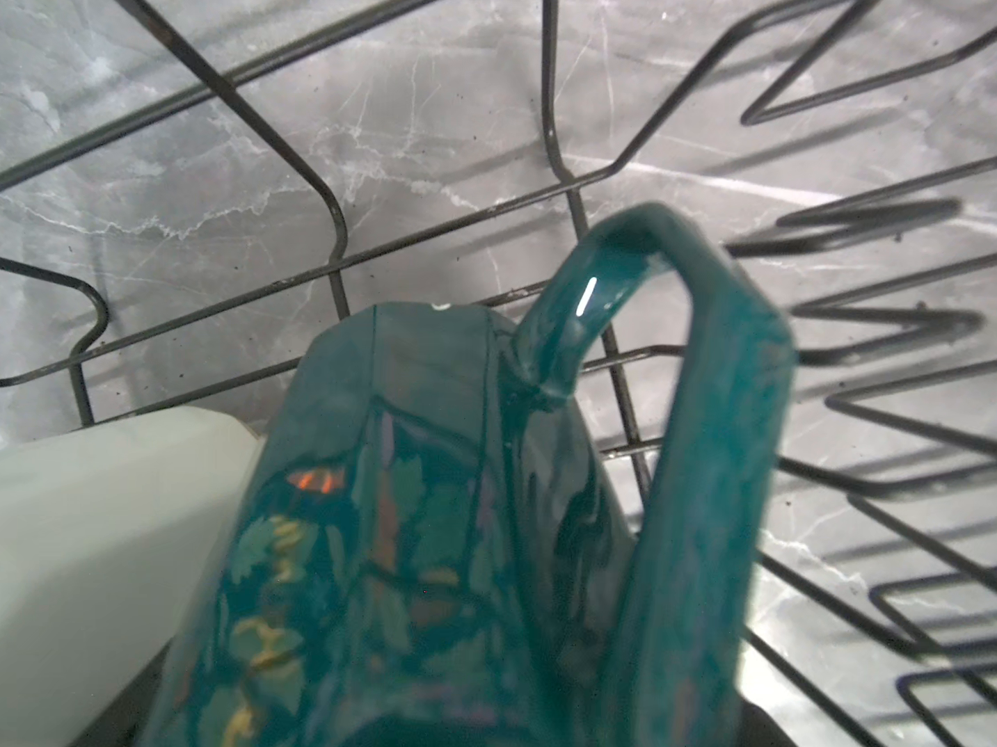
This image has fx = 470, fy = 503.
Checking: how far is the green mug at pixel column 556, row 660 from my camera right now (cm)? Just the number. -> 6.0
Is the green mug at pixel column 556, row 660 to your left, gripper-wise? Yes or no? -> no
